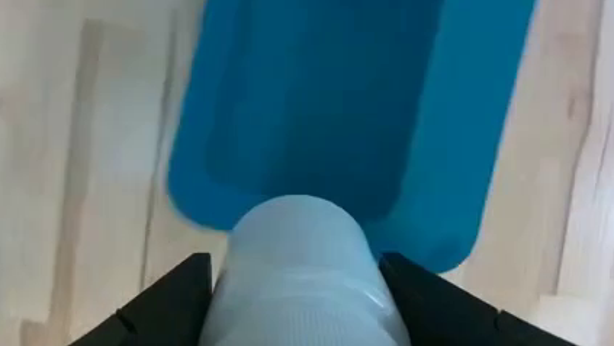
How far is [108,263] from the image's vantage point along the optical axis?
0.762 ft

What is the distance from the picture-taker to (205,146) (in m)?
0.24

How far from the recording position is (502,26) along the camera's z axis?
0.872ft

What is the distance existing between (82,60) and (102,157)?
0.161 feet

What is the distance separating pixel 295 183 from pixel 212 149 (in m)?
0.05

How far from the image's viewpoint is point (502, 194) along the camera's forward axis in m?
0.27

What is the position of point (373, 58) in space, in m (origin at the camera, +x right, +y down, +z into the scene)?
(0.034, -0.059, 0.254)

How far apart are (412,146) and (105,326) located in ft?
0.70

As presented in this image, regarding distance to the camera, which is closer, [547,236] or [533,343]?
[533,343]

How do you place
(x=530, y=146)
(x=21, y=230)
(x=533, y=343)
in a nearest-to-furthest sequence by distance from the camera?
(x=533, y=343)
(x=21, y=230)
(x=530, y=146)

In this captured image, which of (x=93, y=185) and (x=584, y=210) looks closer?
(x=93, y=185)

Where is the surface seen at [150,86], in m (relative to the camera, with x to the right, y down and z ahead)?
(-0.079, -0.044, 0.234)

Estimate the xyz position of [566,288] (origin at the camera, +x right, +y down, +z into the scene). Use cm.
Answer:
(14.8, 6.6, 28.1)

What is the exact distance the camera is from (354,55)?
252mm

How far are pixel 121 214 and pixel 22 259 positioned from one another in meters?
0.06

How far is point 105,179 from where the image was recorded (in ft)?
0.76

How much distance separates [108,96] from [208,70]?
2.05 inches

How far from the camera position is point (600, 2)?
0.28 m

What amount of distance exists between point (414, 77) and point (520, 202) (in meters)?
0.09

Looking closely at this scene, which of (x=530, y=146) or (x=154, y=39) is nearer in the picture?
(x=154, y=39)

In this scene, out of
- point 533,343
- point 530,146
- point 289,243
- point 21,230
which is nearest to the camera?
point 533,343

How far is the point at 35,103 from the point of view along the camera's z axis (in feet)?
0.73

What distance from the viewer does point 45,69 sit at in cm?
22.4
